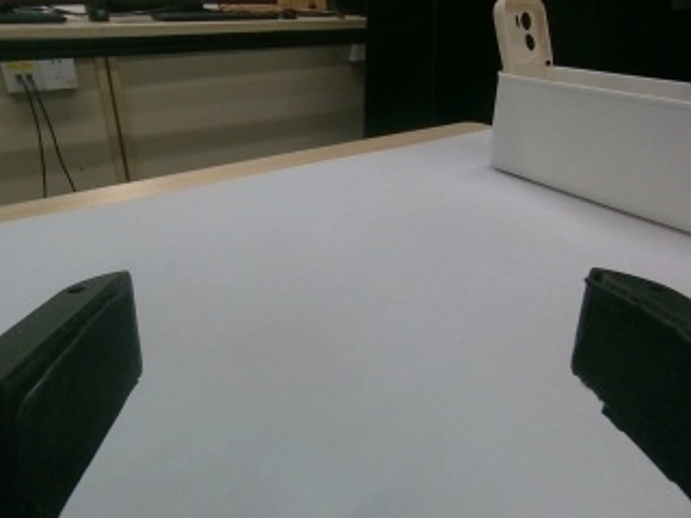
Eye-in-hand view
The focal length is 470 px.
Prompt: how much behind the bin at (629,139) is the spot at pixel (465,178)
In cm, please.
Response: 8.4

Prompt: Does the spot at pixel (236,199) appear deeper in the image than the spot at pixel (616,415)? Return a boolean.
Response: True

Prompt: Farther one, the spot at pixel (197,393) or the spot at pixel (9,158)?
Response: spot at pixel (9,158)

Prompt: What's the 3D distance the spot at pixel (465,178) to the bin at (629,139) (cm)?
Response: 13.7

Prompt: Compute the depth of the spot at pixel (59,467) in camera coordinates. In cm, please.
Response: 6.4

Prompt: What's the depth to the spot at pixel (672,409) (cm)?
Response: 7.5

Prompt: So how far is the spot at pixel (616,415) from the spot at pixel (672,409) (cm)?
Response: 1.3

